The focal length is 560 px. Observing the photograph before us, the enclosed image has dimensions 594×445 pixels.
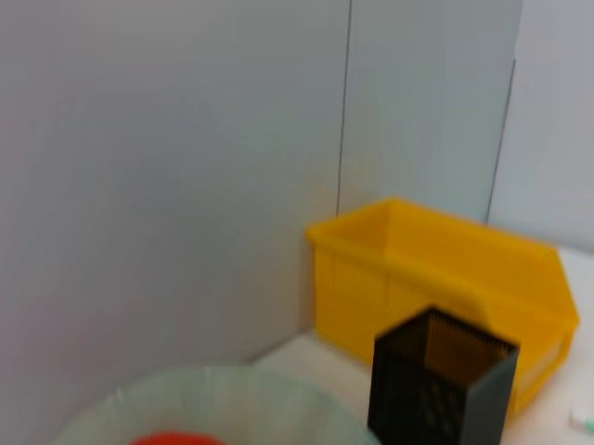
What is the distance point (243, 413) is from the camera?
1.421 feet

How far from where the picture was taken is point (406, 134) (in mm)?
639

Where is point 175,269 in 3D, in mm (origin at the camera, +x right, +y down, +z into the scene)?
(-88, 34, 436)

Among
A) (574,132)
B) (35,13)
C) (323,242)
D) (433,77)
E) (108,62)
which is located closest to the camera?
(35,13)

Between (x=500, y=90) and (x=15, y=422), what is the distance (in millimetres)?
716

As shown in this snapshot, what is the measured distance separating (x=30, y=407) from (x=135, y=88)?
221 mm

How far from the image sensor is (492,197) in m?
0.889

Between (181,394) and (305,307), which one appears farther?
(305,307)

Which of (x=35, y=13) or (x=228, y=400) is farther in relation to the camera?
(x=228, y=400)

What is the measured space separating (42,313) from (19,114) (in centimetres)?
12.7

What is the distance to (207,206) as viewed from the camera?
0.441 m

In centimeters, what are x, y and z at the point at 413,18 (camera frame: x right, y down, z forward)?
(12.5, -21.1, 58.1)

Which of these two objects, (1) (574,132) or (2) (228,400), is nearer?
(2) (228,400)

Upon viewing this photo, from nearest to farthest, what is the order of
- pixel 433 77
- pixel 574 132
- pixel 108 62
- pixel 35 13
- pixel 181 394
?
pixel 35 13 → pixel 108 62 → pixel 181 394 → pixel 433 77 → pixel 574 132

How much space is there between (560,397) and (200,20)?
0.441 metres

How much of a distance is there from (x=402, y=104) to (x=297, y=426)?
0.359 meters

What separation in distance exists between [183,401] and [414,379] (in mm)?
174

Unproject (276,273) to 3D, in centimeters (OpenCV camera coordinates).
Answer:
(-1.4, 4.6, 53.0)

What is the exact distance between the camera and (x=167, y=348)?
0.454 metres

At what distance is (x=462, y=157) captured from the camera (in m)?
0.768

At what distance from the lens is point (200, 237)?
446mm

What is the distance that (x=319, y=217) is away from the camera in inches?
21.93

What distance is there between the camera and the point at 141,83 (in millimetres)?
367
